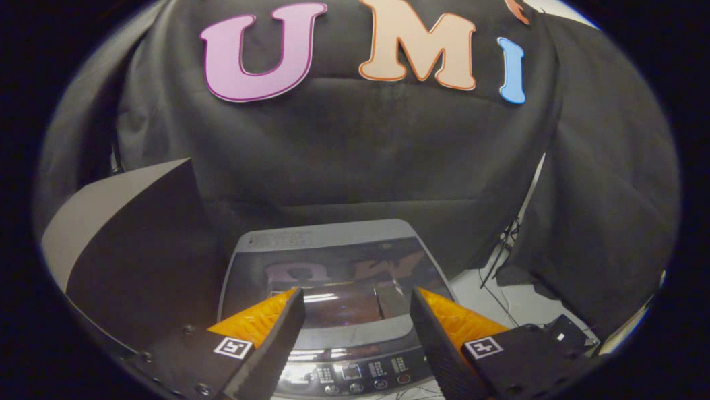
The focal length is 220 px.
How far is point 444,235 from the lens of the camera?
71.9 centimetres

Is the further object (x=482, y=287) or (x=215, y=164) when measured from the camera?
(x=482, y=287)

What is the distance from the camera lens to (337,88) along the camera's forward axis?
1.389 feet

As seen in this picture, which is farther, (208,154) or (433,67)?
(208,154)

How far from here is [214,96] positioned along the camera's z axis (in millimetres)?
391

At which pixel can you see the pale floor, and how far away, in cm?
(514, 299), 86.9 cm

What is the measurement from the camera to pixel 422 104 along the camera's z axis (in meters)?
0.466

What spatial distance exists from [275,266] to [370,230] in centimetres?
19.9

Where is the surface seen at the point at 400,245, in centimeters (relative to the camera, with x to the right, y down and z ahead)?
(8.4, 9.5, 39.4)

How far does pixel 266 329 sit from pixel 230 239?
65.0 cm

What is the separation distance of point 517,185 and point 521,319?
0.827m

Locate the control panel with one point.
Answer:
[359, 373]

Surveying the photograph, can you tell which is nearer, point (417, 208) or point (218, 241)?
point (218, 241)

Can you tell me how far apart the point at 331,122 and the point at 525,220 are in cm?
106.0

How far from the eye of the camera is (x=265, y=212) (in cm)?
58.4

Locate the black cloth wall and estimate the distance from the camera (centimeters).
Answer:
[359, 150], 51.8 centimeters

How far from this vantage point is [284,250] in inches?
15.20

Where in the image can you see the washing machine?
(332,332)

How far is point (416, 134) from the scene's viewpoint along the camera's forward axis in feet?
1.677

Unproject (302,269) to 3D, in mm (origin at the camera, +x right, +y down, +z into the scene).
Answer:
(-89, 133, 348)

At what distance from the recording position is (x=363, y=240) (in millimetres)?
411
